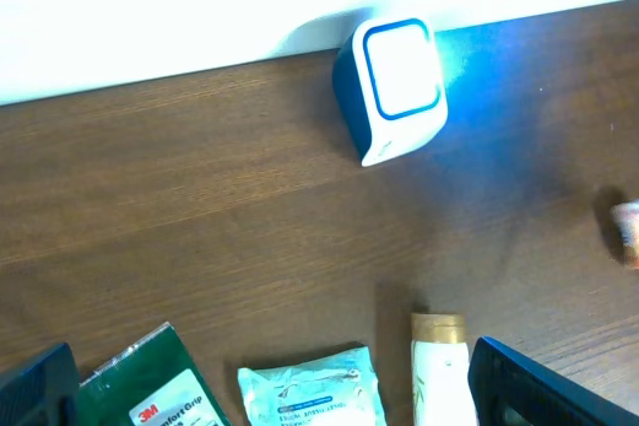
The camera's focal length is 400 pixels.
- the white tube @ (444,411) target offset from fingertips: 15.1 cm to the right, 23.7 cm down, 17.3 cm forward
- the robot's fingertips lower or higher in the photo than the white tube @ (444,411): higher
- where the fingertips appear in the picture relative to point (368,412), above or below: above
